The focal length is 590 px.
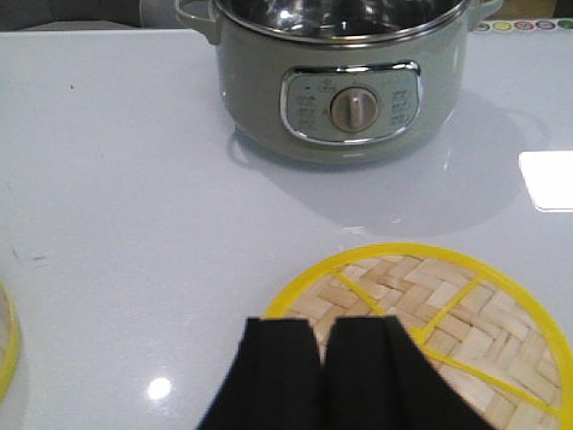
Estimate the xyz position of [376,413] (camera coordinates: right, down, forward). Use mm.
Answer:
(14, 30, 90)

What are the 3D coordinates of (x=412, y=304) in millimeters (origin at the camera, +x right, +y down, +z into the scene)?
(87, 62, 410)

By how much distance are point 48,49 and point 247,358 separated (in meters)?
0.745

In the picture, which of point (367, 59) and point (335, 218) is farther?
point (335, 218)

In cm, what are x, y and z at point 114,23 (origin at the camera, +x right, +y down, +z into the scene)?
(-40.9, -45.8, 143.9)

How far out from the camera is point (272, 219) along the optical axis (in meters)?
0.524

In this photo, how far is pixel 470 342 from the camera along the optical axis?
0.384 m

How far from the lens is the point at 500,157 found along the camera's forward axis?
0.571 metres

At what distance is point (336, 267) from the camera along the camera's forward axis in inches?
17.78

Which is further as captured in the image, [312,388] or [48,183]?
[48,183]

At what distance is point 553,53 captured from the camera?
700 millimetres

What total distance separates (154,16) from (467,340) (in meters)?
0.636

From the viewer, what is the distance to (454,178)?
551mm

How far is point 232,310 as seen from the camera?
45.8 centimetres

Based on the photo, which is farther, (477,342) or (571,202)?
(571,202)

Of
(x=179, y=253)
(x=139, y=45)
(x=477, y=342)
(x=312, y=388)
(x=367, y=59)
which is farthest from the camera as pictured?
(x=139, y=45)

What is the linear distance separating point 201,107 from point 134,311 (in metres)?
0.270

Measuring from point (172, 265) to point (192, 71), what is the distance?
0.300 meters

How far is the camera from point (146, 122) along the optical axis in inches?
25.05

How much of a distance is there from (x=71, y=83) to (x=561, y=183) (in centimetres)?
53.9

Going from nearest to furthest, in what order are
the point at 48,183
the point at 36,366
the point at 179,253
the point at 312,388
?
the point at 312,388, the point at 36,366, the point at 179,253, the point at 48,183

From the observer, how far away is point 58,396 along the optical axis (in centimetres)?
41.4

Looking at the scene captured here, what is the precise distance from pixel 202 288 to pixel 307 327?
0.369 meters
